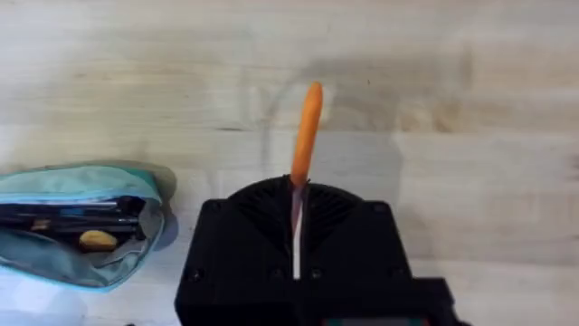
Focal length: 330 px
[request] In this picture, how far from the camera is the spot at (355, 108)? [centimeters] Return JSON.
[reply] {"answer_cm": 34.7}
[request] In this picture, how far from the camera is the spot at (518, 206)? [centimeters] Return JSON.
[reply] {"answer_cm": 35.0}
[request] In this picture, how far from the camera is the spot at (232, 38)? [centimeters] Return JSON.
[reply] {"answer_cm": 34.4}
[request] In this picture, how far from the camera is the spot at (99, 129)? [centimeters] Return JSON.
[reply] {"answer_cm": 36.5}
[request] In this picture, how far from the camera is the spot at (54, 158)? [centimeters] Return JSON.
[reply] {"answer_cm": 37.3}
